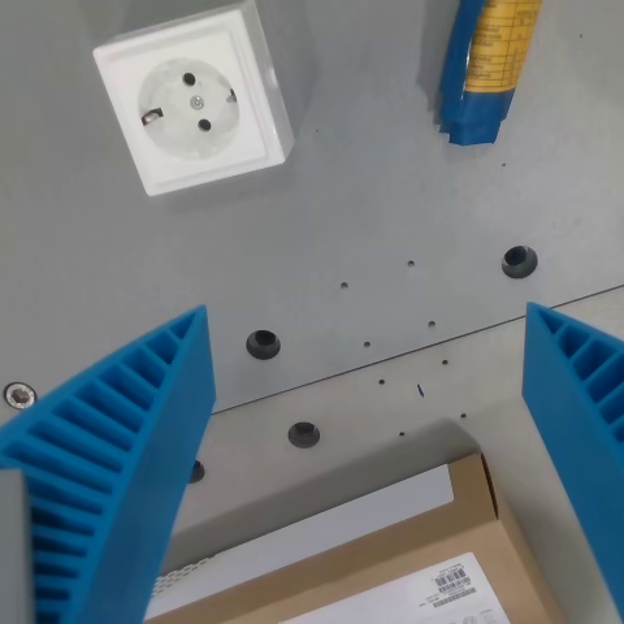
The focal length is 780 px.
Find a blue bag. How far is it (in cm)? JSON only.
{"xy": [486, 65], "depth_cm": 32.7}
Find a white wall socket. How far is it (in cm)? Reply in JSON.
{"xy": [196, 99], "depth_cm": 33.2}
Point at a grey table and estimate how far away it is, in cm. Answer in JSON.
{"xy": [375, 234], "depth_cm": 39.5}
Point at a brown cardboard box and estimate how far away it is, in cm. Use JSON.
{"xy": [375, 567], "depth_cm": 40.7}
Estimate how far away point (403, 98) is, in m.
0.365
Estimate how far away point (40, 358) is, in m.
0.421
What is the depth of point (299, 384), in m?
0.432
